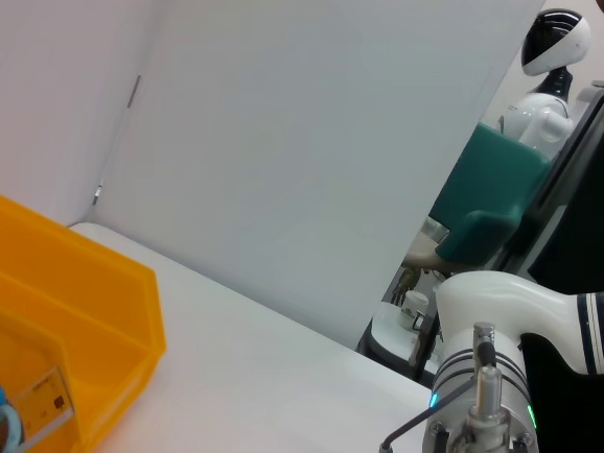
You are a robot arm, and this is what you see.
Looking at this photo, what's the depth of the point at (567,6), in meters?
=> I'd estimate 2.119 m.
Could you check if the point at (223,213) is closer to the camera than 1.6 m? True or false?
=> True.
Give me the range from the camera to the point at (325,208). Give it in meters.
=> 0.805 m.
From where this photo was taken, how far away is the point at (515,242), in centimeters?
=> Its depth is about 201.1 cm.
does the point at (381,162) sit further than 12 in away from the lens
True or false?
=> True.
